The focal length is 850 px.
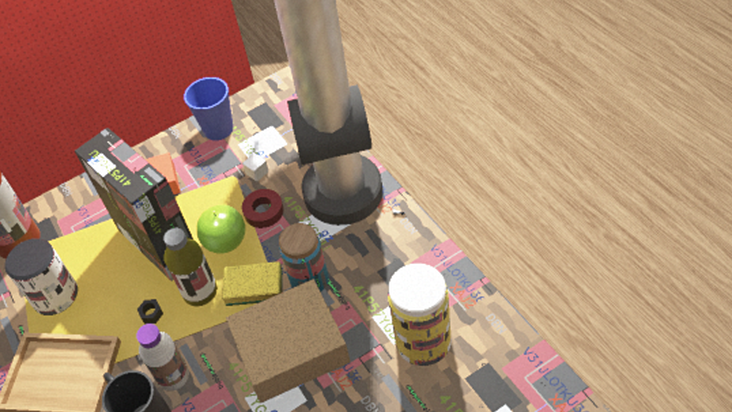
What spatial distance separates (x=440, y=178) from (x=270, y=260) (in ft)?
3.97

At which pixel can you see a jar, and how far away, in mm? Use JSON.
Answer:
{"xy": [302, 256], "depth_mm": 1202}

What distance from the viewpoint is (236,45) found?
1861 millimetres

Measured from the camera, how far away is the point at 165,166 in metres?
1.43

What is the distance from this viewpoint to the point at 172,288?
131.9cm

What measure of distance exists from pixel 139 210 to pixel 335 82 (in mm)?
331

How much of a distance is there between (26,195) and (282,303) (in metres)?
0.86

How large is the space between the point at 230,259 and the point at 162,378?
23.2 centimetres

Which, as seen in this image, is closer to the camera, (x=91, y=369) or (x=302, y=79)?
(x=302, y=79)

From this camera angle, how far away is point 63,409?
1195 millimetres

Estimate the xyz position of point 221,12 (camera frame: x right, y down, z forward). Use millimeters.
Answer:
(-309, -412, 1779)

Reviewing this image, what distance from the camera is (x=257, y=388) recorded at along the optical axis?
1156 mm

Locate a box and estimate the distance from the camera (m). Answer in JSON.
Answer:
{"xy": [287, 340], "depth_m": 1.183}

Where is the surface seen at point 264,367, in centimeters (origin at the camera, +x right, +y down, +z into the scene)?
(-13.8, 21.9, 116.1)

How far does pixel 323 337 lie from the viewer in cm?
118.0

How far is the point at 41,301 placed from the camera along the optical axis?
1.27 m

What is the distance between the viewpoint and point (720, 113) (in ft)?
8.25
